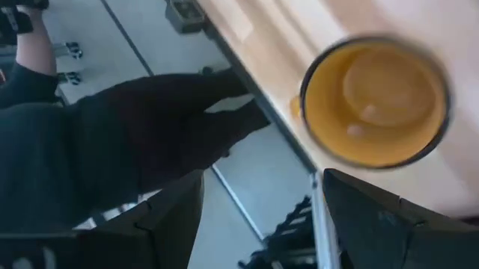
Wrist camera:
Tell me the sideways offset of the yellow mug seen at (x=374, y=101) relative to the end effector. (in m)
0.140 metres right
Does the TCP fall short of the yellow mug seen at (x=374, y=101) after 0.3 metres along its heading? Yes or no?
no
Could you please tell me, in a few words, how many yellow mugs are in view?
One yellow mug.
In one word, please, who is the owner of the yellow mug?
The photo can't tell us who owns it.
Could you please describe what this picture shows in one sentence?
A yellow mug with a dark rim sits on a light wooden surface, with dark gripper parts at the bottom edge and a person in dark clothes standing on a pale tiled floor at the left.
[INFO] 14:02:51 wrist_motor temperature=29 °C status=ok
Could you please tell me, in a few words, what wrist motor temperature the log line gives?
29 °C
